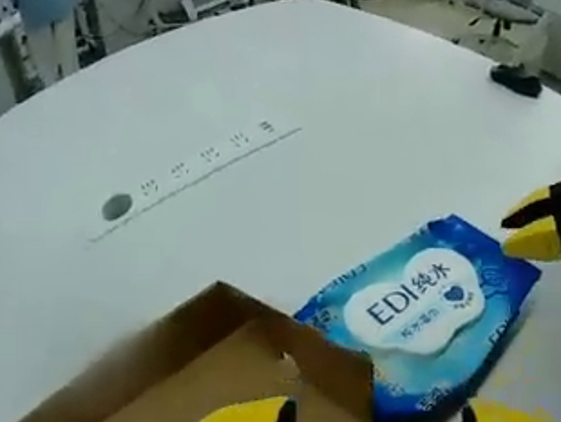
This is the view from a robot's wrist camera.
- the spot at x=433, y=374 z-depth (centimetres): 21.2
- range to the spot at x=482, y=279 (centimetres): 25.9
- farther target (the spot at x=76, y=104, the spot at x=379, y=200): spot at x=76, y=104
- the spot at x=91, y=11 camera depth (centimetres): 228.9
